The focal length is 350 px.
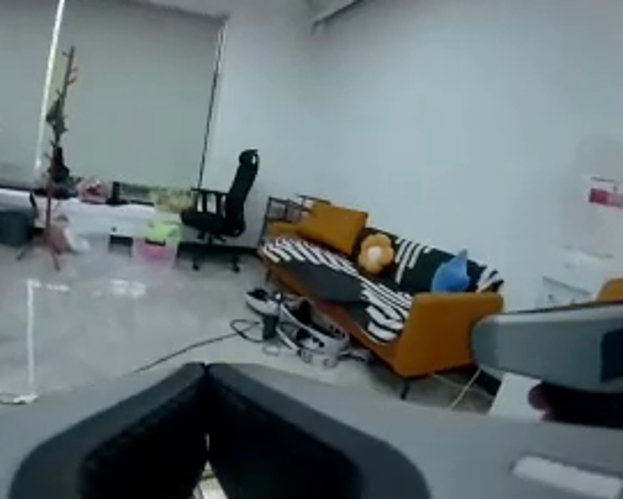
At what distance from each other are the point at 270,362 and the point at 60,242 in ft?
6.736

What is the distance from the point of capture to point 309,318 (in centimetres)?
224.9

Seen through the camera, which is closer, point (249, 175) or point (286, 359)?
point (286, 359)

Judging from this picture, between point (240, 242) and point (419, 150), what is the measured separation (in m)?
2.036

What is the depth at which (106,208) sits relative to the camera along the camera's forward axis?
9.167 ft

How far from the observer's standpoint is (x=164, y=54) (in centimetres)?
290.3

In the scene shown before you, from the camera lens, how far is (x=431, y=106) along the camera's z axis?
2315 millimetres

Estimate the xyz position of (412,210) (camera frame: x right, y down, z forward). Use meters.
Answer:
(0.705, -0.259, 2.467)

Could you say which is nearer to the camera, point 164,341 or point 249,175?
point 164,341

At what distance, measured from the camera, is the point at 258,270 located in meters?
3.263

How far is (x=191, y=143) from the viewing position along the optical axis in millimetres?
3316

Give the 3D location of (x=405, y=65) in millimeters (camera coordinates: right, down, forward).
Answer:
(783, -1358, 2492)

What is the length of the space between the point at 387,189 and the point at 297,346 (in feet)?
4.570

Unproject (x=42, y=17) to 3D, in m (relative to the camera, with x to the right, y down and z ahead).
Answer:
(-2.472, -2.272, 2.172)

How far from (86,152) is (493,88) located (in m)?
3.388

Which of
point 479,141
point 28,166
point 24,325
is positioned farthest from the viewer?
point 28,166

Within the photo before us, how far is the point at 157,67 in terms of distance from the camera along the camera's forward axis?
2.909 metres

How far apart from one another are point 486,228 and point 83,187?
3249 mm

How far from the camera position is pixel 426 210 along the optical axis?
236.3 cm

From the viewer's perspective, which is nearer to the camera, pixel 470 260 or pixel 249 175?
pixel 470 260

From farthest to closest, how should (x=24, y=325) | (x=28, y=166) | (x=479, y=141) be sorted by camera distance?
(x=28, y=166)
(x=479, y=141)
(x=24, y=325)

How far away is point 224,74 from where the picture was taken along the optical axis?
124.52 inches

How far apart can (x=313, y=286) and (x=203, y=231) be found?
53.16 inches
